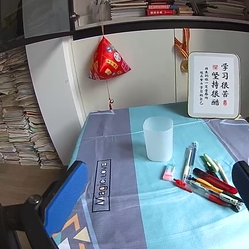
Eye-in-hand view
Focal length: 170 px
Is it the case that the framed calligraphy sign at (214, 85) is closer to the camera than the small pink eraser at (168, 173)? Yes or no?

No.

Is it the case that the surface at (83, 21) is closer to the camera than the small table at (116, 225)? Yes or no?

No.

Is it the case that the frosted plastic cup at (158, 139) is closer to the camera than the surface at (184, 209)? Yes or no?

No.

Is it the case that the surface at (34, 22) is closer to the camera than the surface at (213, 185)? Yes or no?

No.

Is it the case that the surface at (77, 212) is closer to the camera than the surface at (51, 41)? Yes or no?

Yes.

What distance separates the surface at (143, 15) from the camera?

About 74.3 cm.

